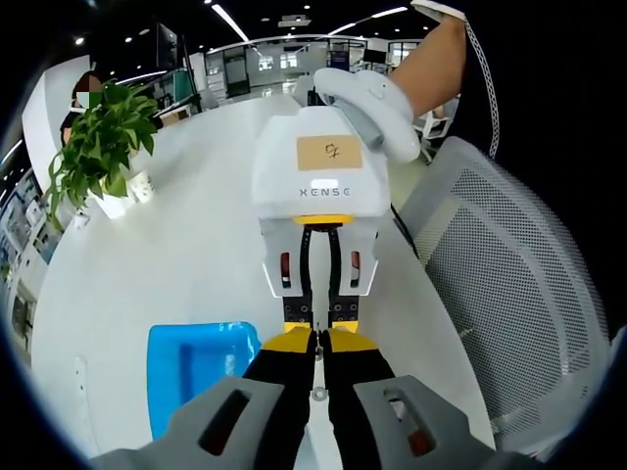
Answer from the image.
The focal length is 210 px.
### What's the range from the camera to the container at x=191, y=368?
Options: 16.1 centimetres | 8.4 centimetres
16.1 centimetres

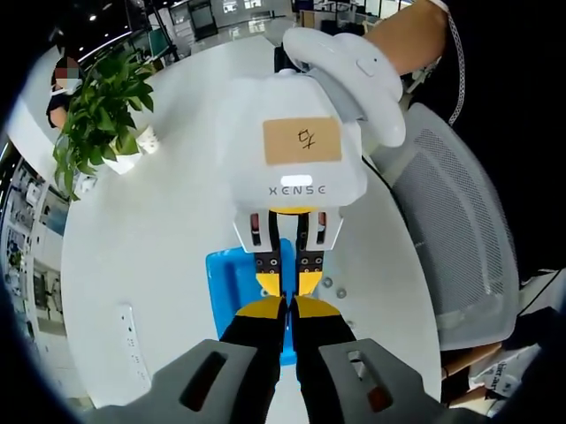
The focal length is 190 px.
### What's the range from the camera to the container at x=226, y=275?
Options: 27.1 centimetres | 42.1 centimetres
27.1 centimetres

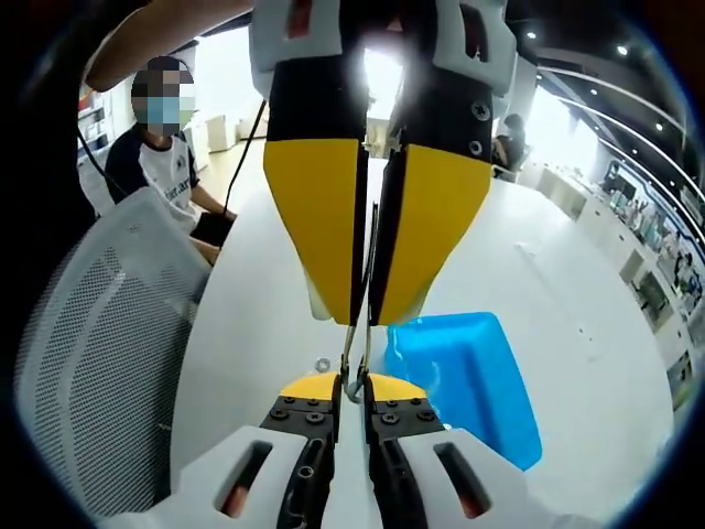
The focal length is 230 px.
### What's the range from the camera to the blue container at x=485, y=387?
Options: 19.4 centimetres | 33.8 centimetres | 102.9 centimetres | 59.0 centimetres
19.4 centimetres

